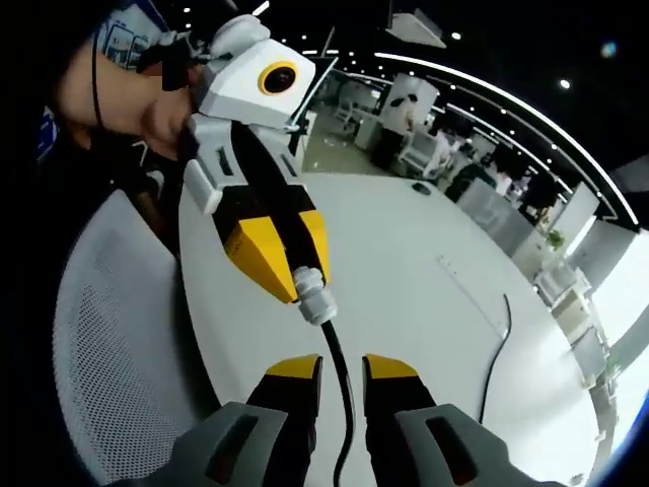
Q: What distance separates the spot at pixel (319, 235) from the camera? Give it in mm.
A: 133
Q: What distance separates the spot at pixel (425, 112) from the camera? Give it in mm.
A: 3963
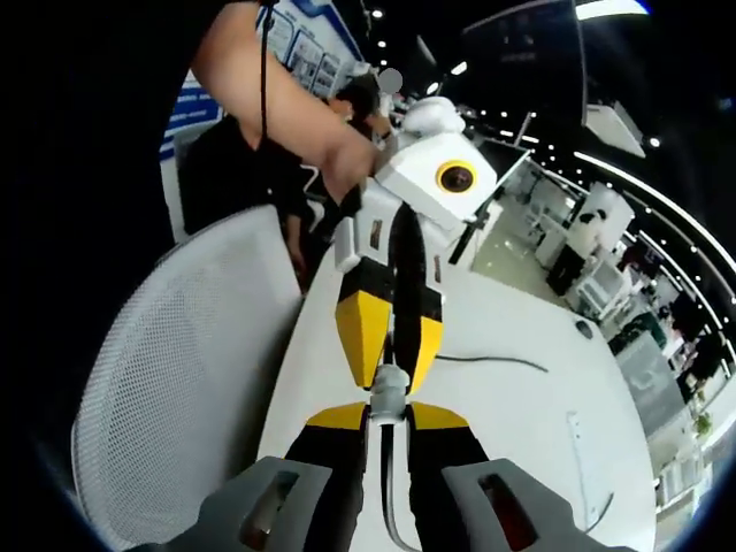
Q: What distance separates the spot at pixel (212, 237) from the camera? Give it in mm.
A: 223
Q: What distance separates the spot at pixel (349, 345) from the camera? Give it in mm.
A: 127
